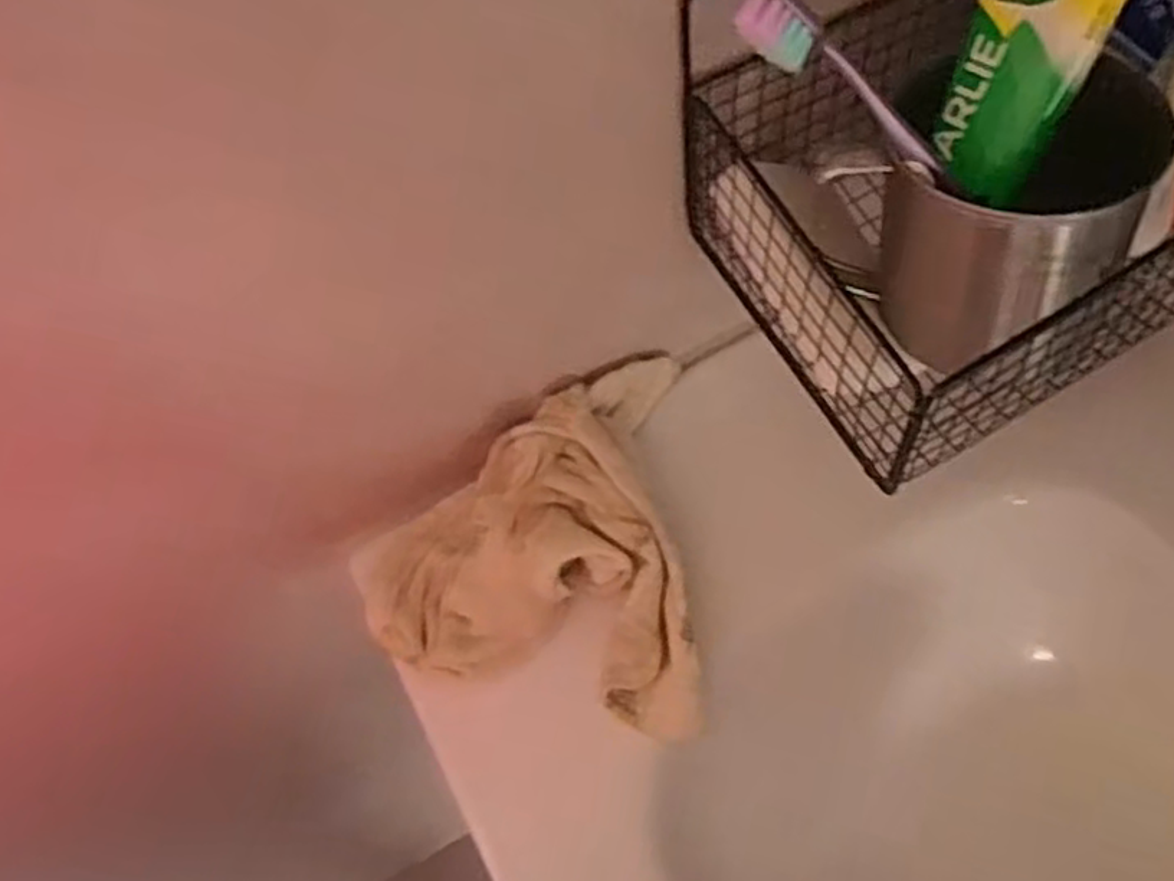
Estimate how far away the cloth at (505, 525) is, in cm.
46.3
